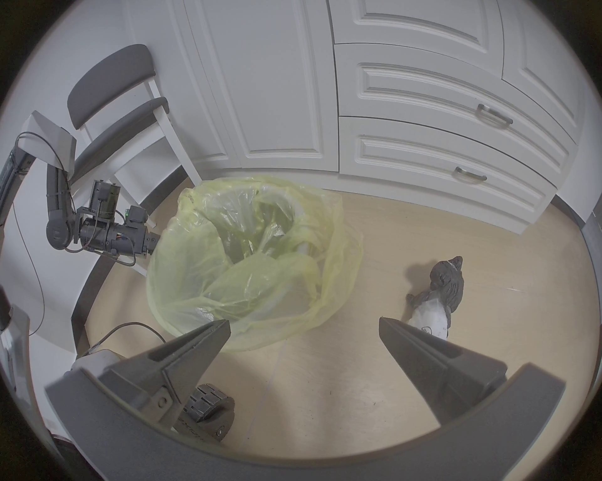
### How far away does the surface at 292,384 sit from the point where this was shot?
Around 0.258 m.

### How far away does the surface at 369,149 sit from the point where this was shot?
Around 0.402 m.

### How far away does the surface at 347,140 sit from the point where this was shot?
Around 0.405 m.

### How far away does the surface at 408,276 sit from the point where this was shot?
Around 0.353 m.

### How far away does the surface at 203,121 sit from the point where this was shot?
Around 0.477 m.

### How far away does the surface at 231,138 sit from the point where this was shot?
Around 0.517 m.

